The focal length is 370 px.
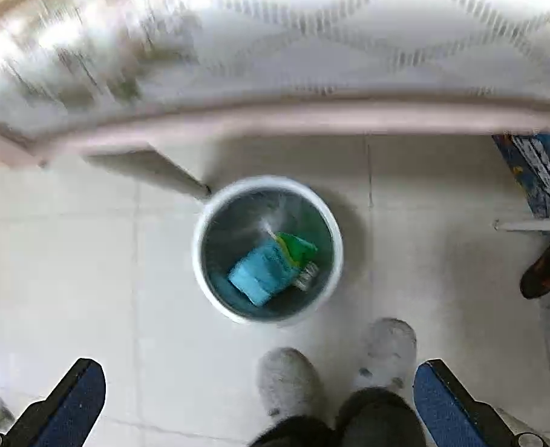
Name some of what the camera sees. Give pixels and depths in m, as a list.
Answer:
- teal packet [262, 272]: 0.712 m

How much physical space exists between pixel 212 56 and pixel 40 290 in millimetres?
1107

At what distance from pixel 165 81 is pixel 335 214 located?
0.699 meters

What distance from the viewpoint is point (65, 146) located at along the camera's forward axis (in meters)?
0.310

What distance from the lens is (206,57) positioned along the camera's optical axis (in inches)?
7.80

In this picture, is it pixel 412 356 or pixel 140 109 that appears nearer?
pixel 140 109

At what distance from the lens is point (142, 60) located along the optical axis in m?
0.197

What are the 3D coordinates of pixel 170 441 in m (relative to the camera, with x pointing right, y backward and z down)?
(-0.290, -0.885, 0.602)

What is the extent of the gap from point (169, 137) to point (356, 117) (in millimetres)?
151

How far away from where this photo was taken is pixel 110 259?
0.965 m

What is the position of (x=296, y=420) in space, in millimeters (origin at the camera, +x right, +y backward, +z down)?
(51, -727, 421)

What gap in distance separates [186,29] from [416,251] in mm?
789

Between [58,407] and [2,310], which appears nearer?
[58,407]

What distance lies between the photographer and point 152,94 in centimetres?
23.7

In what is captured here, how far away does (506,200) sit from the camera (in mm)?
821

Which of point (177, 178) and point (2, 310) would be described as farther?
point (2, 310)

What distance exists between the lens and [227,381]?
0.880 m

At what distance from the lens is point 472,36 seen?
160 mm
